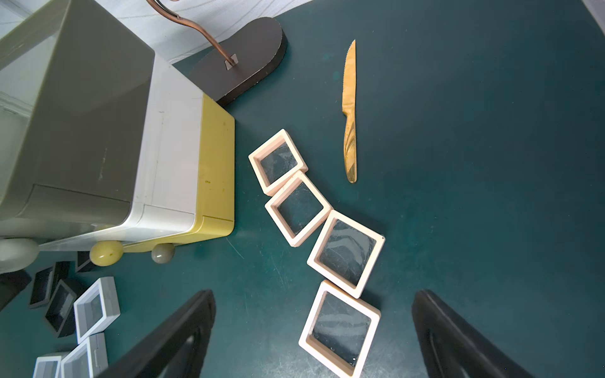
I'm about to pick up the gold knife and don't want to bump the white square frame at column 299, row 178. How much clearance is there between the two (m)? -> 0.040
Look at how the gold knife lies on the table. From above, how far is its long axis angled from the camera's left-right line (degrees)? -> 87
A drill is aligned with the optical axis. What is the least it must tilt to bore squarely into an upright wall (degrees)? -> 64
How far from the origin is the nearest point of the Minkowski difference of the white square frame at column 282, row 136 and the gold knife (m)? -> 0.053
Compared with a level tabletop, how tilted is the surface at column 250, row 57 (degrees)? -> 1
